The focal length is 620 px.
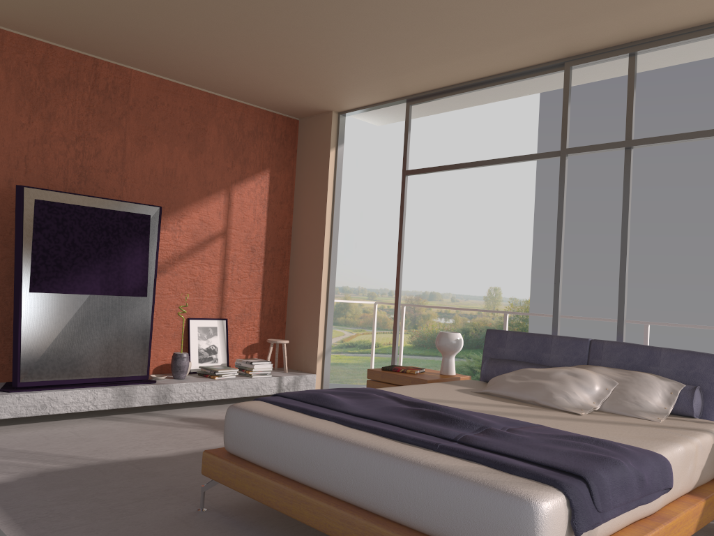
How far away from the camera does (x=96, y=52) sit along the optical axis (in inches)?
216

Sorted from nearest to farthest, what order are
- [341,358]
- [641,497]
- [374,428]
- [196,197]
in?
[641,497] → [374,428] → [196,197] → [341,358]

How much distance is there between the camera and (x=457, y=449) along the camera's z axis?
2.41 meters

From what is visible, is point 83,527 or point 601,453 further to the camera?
point 83,527

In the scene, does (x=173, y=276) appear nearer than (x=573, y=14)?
No

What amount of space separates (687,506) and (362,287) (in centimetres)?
2103

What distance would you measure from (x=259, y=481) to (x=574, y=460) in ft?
4.64

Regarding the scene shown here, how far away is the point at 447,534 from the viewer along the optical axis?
2171mm

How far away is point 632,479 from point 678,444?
70cm

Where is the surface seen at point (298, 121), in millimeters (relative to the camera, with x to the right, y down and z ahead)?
(-687, -1710, 7206)

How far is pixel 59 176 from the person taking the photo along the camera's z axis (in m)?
5.36

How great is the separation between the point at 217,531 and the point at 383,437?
1.00m

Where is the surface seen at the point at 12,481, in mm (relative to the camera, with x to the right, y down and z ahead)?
(-1938, 1204, 3483)

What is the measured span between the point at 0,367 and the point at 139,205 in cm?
173

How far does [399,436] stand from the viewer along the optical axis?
2.60 metres

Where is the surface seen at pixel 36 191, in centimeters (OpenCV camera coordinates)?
(-252, -60, 487)

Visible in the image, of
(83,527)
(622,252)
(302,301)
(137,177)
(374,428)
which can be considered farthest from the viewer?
(302,301)

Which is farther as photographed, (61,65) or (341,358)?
(341,358)

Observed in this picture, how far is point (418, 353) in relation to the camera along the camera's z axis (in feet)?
78.4

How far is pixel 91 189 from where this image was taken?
18.2 ft

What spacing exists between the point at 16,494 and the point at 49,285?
2023 millimetres

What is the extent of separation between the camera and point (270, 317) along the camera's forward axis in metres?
6.96

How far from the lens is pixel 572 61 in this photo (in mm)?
4931
